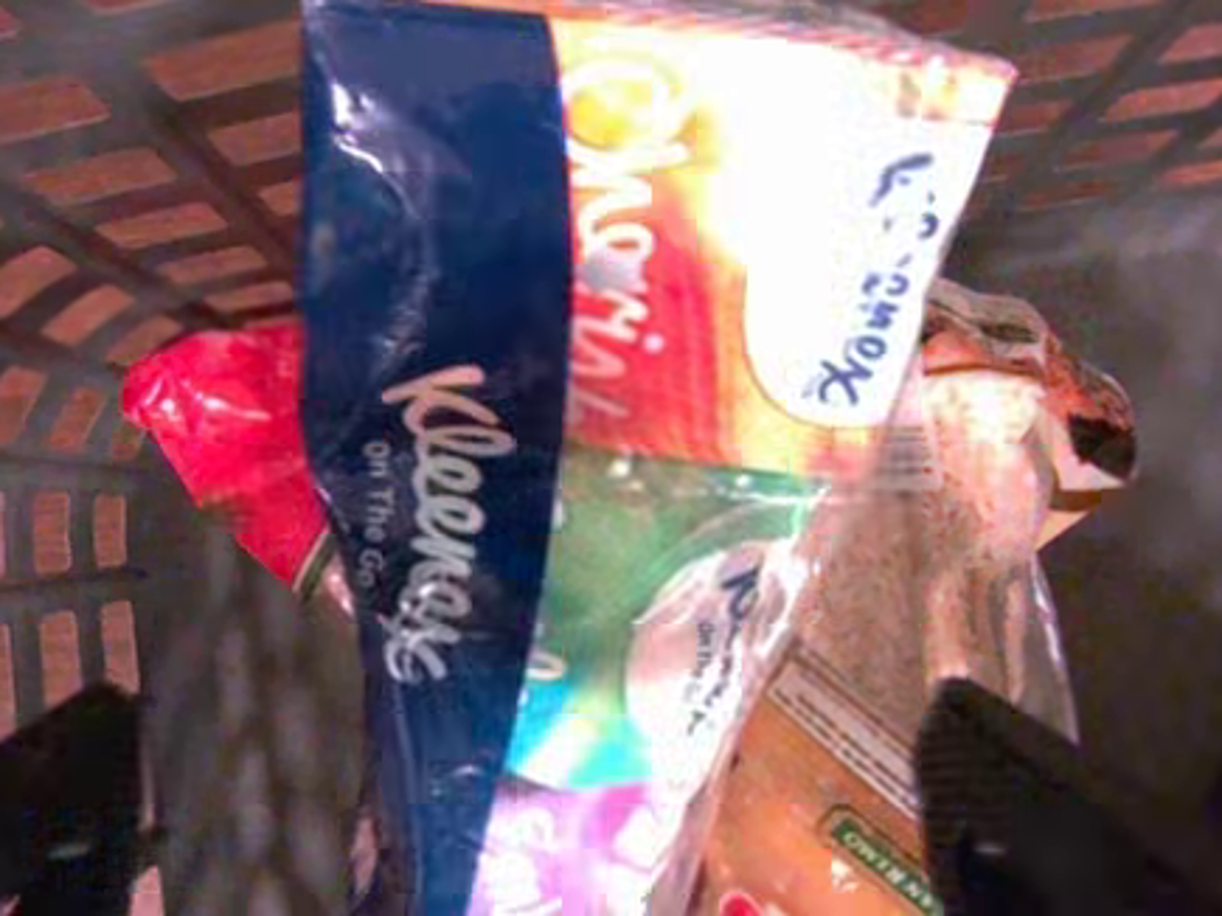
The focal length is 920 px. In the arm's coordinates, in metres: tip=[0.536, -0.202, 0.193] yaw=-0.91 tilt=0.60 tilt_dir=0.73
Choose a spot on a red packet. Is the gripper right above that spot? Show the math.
Red packet: at (228, 439)
Going straight down, the gripper lands at: (586, 612)
Gap right in the picture: about -0.084 m
Gap up in the picture: about 0.044 m
Picture right, in the arm's axes = (cos(yaw), sin(yaw)) = (cos(-0.91), sin(-0.91)) = (0.614, -0.790)
Picture up, in the arm's axes = (-sin(yaw), cos(yaw)) = (0.790, 0.614)
Move = gap right * picture right + gap up * picture up = -0.084 * (0.614, -0.790) + 0.044 * (0.790, 0.614) = (-0.017, 0.093) m
New position = tip + move = (0.536, -0.202) + (-0.017, 0.093) = (0.519, -0.109) m
Length of the move = sqrt((-0.017)^2 + 0.093^2) = 0.095 m
Lined up (within 0.02 m)? 0.095 >= 0.02, so no
